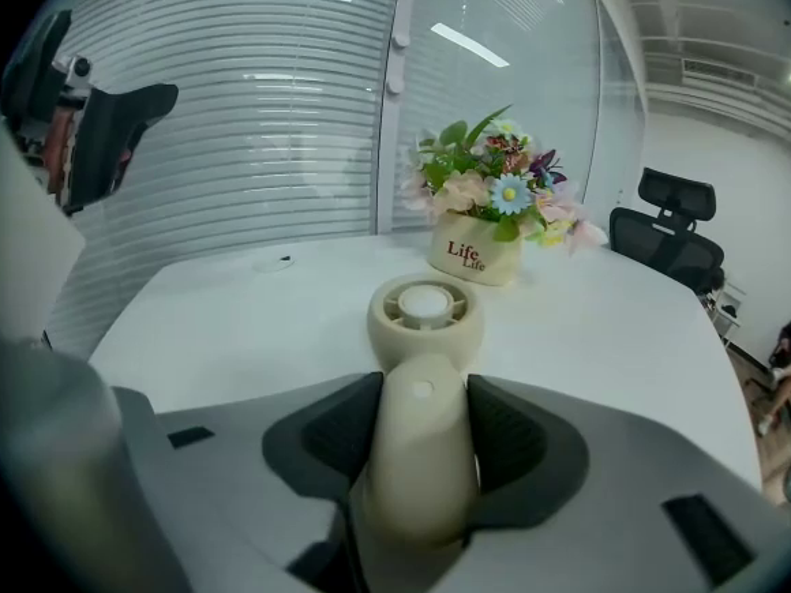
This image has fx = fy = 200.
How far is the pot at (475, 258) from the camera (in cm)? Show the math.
Physical size ≈ 11.5 cm
Edges: (431, 239), (518, 261)
Size in the image = √((518 − 431)² + (261 − 239)²) = 90 px
Distance from the camera = focal length × physical size ÷ size in the image = 200 × 11.5 ÷ 90 = 25.6 cm
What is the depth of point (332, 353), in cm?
13.2
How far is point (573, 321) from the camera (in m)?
0.198
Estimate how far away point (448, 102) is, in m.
0.363
